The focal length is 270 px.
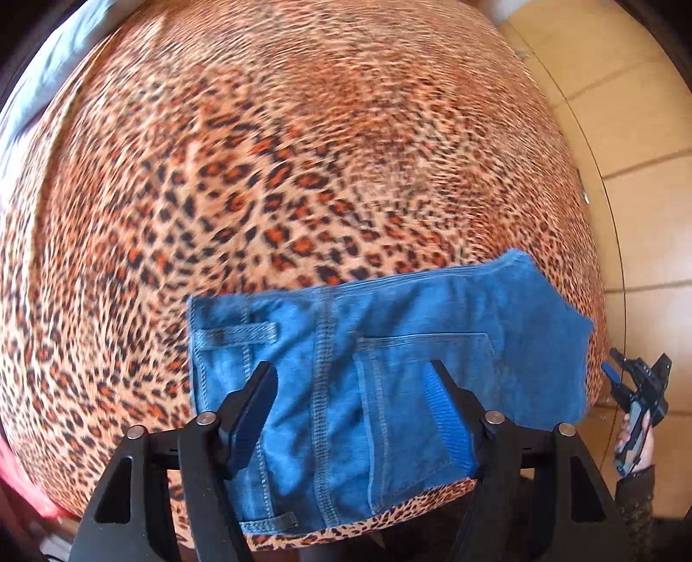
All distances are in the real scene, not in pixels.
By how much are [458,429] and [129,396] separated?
0.232 meters

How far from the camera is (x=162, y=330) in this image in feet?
0.550

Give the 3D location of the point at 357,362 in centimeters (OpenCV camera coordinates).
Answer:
(0.8, 5.3, 19.9)

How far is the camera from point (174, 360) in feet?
0.553

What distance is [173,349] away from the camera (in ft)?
0.554

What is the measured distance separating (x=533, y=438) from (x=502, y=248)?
0.286m

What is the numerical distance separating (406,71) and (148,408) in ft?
1.618

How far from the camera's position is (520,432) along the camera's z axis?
62 millimetres

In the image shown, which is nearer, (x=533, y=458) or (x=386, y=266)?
(x=533, y=458)

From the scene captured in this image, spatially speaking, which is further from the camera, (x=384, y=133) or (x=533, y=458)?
(x=384, y=133)

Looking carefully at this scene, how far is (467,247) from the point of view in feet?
0.880

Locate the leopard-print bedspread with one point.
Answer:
(281, 172)

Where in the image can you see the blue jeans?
[389, 346]

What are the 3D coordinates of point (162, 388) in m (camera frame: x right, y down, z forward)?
(-0.146, 0.075, 0.163)

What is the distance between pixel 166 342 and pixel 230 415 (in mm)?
138

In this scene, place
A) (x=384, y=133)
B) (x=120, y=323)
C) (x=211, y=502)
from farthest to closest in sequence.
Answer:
(x=384, y=133) > (x=120, y=323) > (x=211, y=502)

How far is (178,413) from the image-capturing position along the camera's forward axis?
16.5 cm

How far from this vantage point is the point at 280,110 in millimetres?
210

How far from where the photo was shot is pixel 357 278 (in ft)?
0.727
